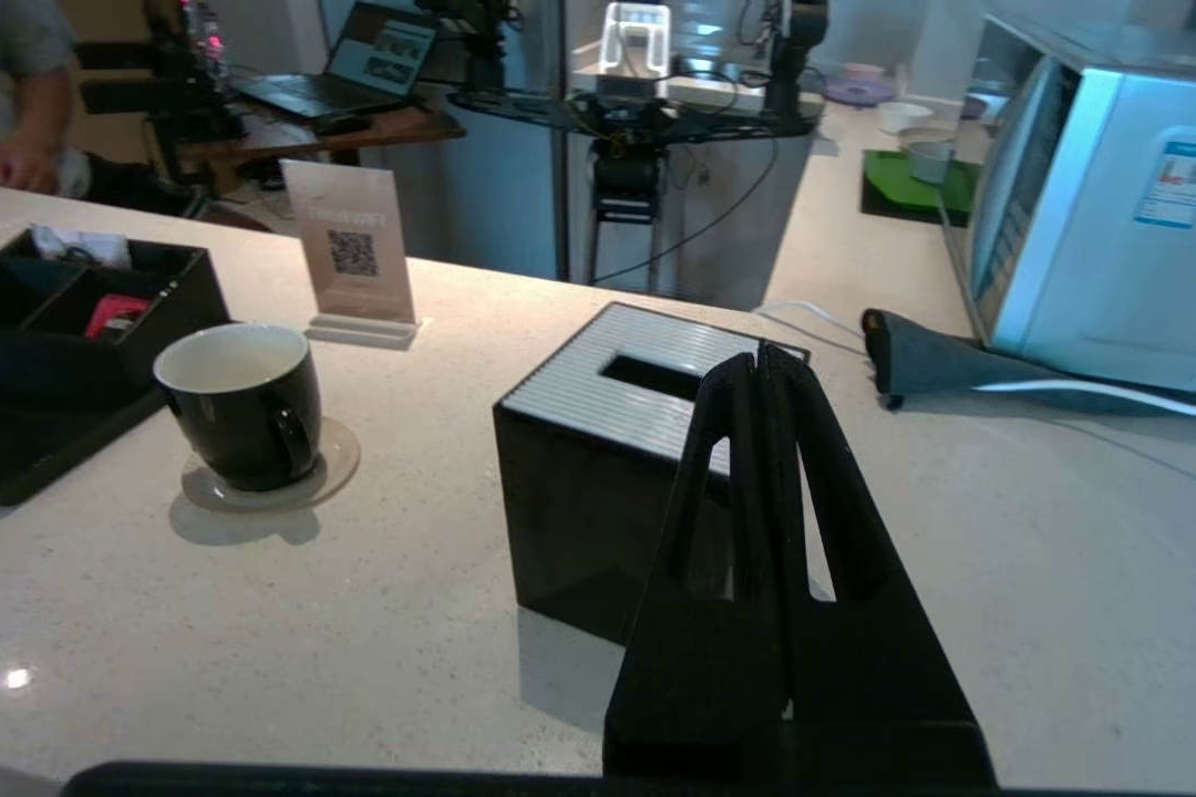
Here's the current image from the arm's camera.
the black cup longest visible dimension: 12.1 cm
